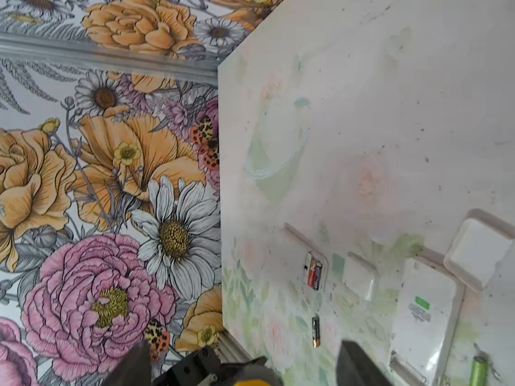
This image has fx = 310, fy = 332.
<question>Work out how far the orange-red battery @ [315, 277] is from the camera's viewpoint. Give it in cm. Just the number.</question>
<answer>49.0</answer>
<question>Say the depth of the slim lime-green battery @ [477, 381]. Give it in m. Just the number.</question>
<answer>0.280</answer>
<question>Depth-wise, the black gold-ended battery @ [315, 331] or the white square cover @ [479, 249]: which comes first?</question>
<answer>white square cover</answer>
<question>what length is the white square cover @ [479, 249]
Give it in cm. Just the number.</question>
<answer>6.1</answer>
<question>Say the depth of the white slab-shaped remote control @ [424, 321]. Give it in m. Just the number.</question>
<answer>0.315</answer>
